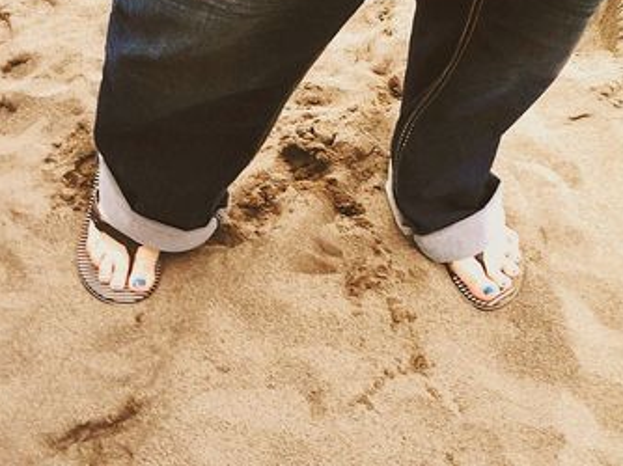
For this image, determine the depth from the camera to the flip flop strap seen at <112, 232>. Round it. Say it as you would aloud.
One hundred nine centimetres.

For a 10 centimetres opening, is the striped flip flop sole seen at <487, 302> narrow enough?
Yes.

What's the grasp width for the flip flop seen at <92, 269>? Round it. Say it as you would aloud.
Eight centimetres.

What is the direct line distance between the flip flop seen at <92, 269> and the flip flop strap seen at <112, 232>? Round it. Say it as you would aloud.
Six centimetres.

